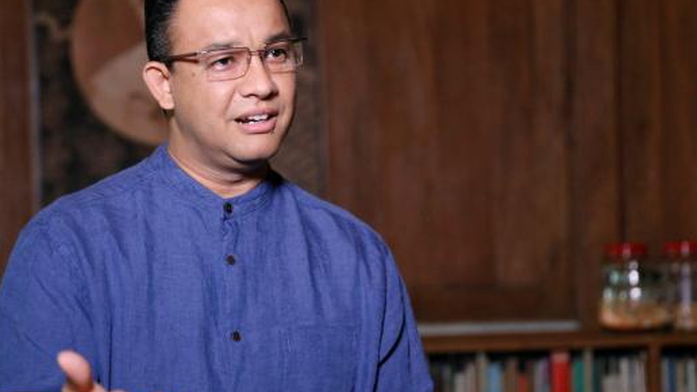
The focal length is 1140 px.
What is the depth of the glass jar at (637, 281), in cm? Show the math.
Opposite edges: (633, 242), (633, 330)
Actual size ≈ 27.9 cm
Apparent size = 330 - 242 = 88 px
Depth = focal length · actual size / apparent size = 1140 · 27.9 / 88 = 361.4 cm
